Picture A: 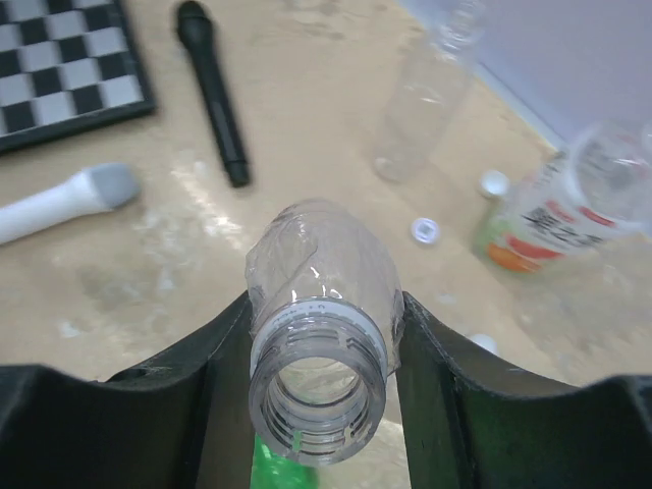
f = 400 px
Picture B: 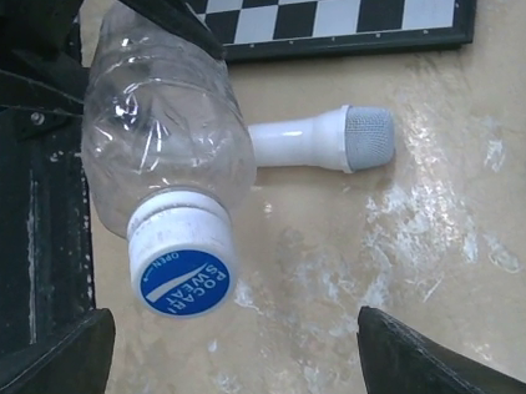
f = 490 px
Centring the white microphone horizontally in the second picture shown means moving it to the left.
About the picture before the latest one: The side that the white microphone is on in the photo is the left.
